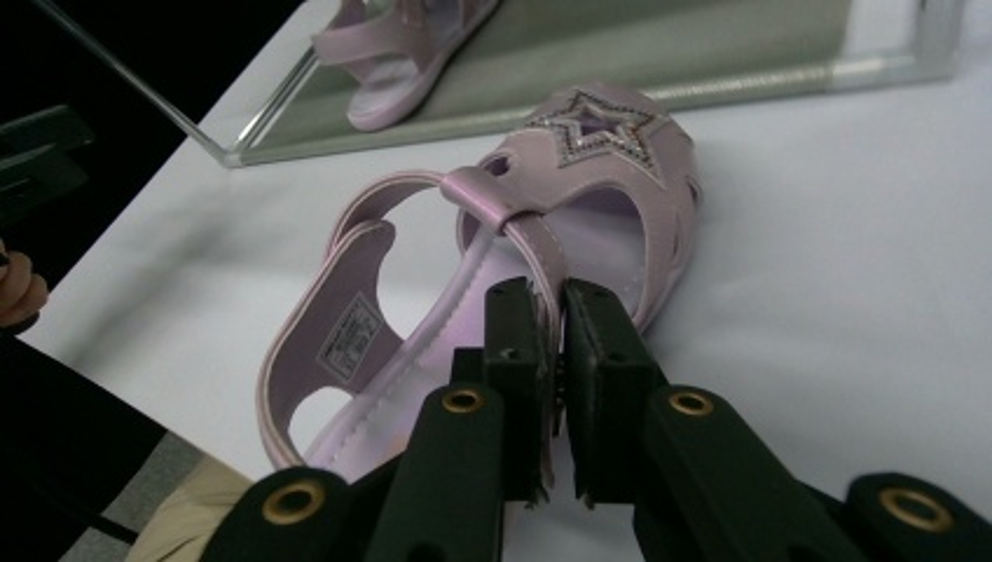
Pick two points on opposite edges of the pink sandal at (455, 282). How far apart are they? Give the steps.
True size ~ 14.6 cm
Opposite edges: (259, 386), (692, 158)
Size in the image = sqrt((692 - 259)**2 + (386 - 158)**2) = 489 px
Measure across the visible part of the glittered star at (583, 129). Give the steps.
True size ~ 3.9 cm
Opposite edges: (527, 124), (646, 136)
Size in the image = sqrt((646 - 527)**2 + (136 - 124)**2) = 120 px
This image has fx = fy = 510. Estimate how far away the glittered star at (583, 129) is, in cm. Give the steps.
Distance = focal length * true size / size in the image = 510 * 3.9 / 120 = 16.6 cm
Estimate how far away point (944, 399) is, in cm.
12.3
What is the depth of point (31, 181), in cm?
30.0
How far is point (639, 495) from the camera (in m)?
0.08
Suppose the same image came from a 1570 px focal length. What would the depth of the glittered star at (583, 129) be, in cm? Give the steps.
Distance = focal length * true size / size in the image = 1570 * 3.9 / 120 = 51.0 cm
